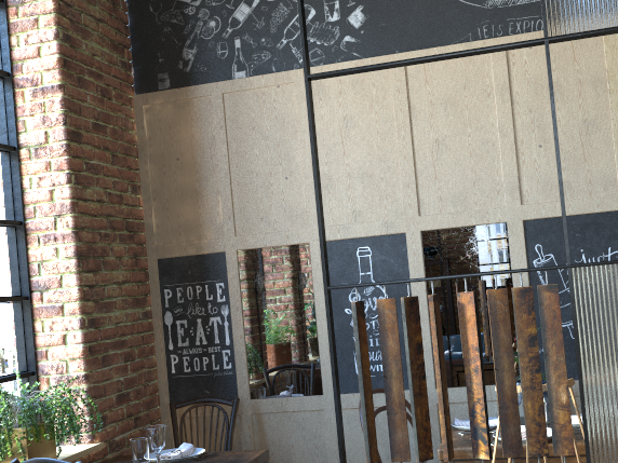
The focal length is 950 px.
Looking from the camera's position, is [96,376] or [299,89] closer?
[96,376]

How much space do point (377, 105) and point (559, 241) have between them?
3.57 feet

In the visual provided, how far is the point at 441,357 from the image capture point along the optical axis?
2886mm

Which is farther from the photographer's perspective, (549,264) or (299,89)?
(299,89)

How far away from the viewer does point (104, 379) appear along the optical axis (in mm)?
4342

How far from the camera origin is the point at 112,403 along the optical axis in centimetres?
440

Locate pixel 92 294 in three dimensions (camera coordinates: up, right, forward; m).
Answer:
(-0.29, -0.99, 4.32)

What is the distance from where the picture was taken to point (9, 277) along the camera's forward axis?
165 inches

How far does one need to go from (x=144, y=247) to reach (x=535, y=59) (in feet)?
7.08

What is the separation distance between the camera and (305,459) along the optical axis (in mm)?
4762

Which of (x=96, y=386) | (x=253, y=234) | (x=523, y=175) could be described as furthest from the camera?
(x=253, y=234)

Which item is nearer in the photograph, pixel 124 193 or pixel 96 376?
pixel 96 376

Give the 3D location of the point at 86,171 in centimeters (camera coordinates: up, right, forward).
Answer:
(28, -104, 440)

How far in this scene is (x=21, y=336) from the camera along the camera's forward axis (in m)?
4.22

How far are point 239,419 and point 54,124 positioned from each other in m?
1.75

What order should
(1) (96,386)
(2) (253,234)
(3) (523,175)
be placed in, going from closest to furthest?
(1) (96,386)
(3) (523,175)
(2) (253,234)

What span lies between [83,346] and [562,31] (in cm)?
247

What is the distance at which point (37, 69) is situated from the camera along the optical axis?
4292mm

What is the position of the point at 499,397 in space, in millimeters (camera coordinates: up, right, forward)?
(-493, 564, 2837)

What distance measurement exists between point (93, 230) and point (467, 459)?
1.98m

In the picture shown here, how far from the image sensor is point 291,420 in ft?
15.7

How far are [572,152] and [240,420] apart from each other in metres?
2.09

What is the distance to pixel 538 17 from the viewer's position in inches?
181
